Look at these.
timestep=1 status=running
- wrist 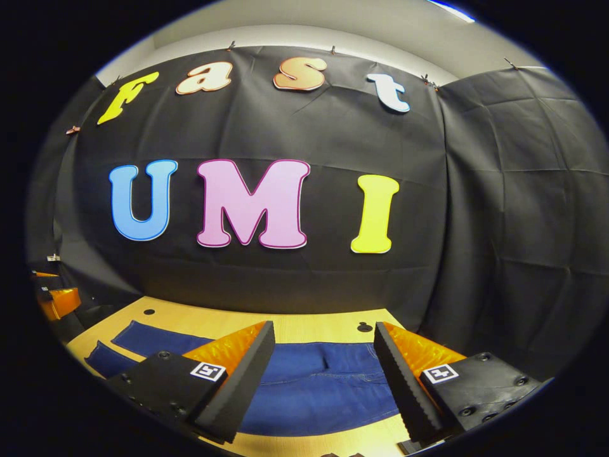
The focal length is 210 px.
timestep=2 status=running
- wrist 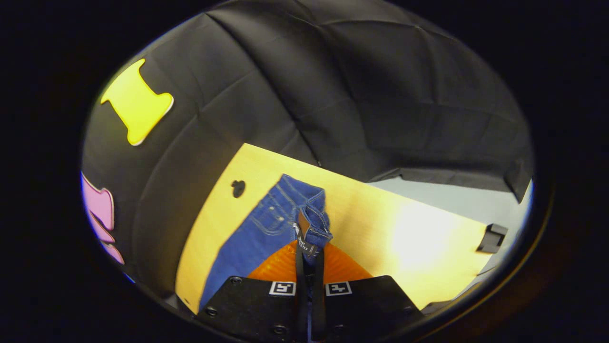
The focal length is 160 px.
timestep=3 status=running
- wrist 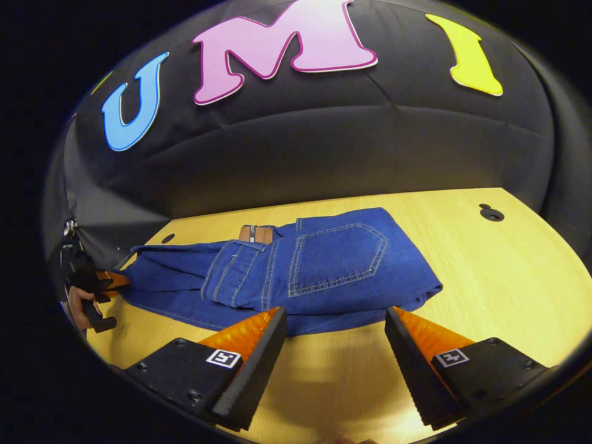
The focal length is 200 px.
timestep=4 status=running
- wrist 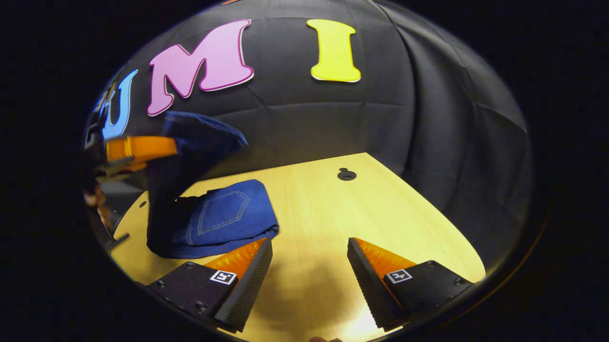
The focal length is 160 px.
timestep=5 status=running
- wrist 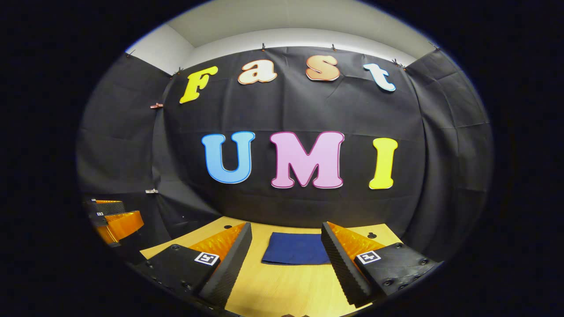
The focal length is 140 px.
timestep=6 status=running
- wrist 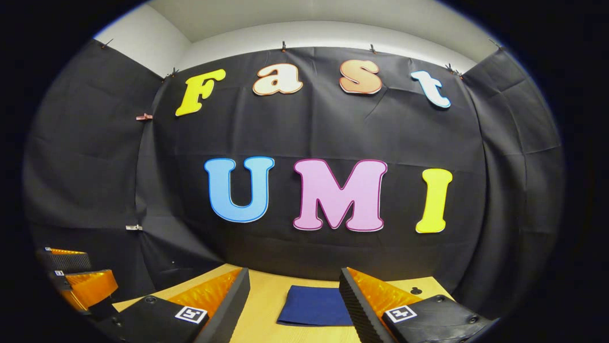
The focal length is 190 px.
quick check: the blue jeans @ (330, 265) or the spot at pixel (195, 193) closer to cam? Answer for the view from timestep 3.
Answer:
The blue jeans @ (330, 265)
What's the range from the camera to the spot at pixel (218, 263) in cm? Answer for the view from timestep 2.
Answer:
25.1 centimeters
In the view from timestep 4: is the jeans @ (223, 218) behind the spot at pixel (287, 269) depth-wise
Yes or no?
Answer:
Yes
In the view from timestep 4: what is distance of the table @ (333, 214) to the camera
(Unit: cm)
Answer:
29.6 centimeters
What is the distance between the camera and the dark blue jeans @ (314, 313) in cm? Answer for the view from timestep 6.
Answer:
42.3 centimeters
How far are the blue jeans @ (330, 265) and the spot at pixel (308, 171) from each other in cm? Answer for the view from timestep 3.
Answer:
25.4 centimeters
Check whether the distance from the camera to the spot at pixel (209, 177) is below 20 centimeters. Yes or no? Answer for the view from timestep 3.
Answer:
No
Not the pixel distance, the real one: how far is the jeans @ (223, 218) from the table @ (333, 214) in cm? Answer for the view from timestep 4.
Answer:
22.0 centimeters
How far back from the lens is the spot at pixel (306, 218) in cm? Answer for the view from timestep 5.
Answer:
71.5 centimeters
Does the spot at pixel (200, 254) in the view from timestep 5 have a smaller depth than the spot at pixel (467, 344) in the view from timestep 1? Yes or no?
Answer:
Yes
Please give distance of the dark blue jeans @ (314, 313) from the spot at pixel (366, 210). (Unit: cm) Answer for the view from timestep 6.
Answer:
46.7 centimeters
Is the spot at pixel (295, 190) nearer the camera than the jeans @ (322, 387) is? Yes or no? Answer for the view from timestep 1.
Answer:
No
